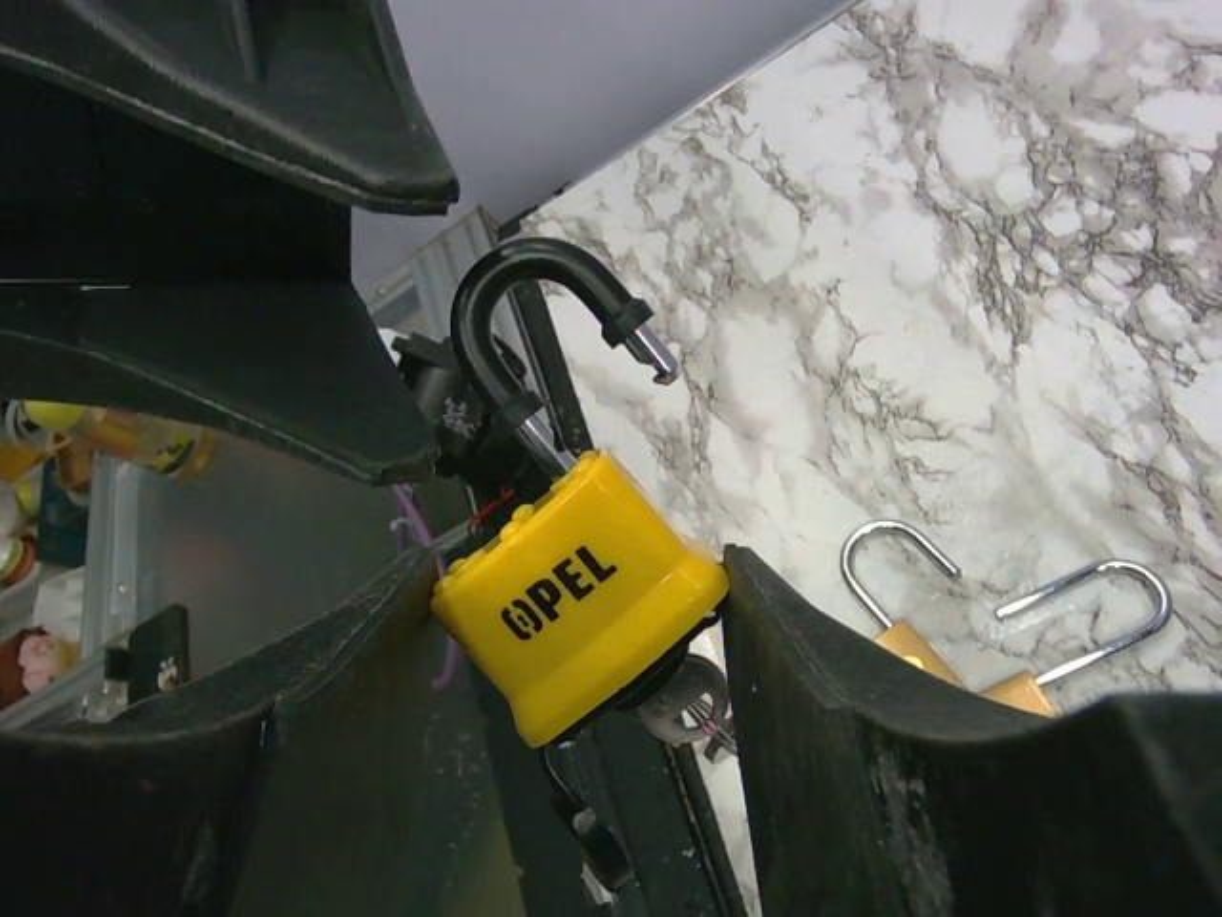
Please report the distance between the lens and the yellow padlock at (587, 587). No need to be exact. 13 cm.
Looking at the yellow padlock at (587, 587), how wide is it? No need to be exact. 4 cm.
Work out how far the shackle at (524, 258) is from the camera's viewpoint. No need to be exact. 14 cm.
